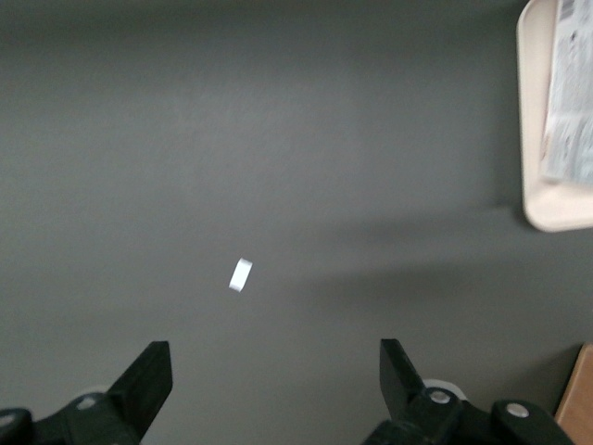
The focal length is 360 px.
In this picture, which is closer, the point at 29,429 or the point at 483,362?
the point at 29,429

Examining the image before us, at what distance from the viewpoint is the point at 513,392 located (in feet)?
1.569

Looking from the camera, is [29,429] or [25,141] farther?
[25,141]

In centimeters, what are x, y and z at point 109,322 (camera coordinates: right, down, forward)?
(-25.7, 12.9, 48.6)

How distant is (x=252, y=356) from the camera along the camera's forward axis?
485mm

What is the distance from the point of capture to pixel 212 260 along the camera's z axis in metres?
0.464

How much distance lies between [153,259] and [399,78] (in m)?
0.378

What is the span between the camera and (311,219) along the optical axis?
449mm

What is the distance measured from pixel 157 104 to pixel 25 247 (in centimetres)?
26.1

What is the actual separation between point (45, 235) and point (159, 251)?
6.02 inches

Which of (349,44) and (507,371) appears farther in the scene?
(507,371)

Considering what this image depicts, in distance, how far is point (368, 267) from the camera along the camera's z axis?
457 millimetres

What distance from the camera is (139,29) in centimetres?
41.8

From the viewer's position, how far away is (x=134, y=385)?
4.58 inches

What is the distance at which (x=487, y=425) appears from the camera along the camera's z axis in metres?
0.097

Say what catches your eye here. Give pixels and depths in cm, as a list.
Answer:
- small white scrap (241, 275): 46.6 cm

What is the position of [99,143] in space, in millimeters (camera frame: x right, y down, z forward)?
(-248, -104, 444)

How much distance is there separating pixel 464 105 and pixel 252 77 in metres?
0.250
